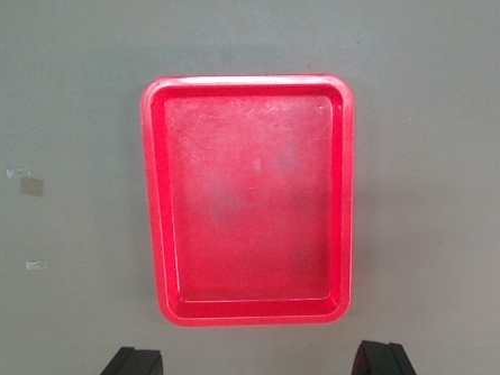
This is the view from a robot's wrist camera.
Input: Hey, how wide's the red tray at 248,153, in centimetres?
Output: 26.4 cm.
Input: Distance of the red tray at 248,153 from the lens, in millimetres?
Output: 580 mm.
